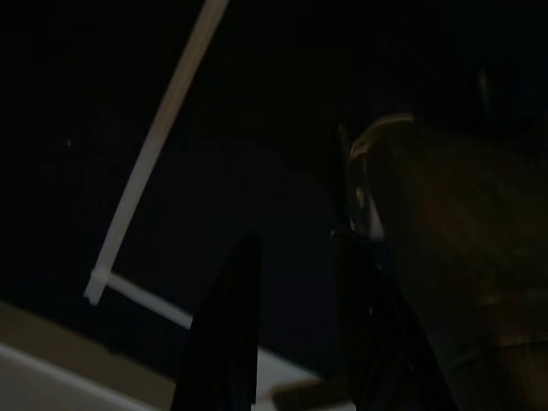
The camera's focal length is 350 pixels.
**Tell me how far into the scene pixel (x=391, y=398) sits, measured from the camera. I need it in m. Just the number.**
0.067

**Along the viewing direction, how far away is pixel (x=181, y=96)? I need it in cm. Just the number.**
52.2

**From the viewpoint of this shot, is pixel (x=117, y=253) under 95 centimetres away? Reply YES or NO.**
YES

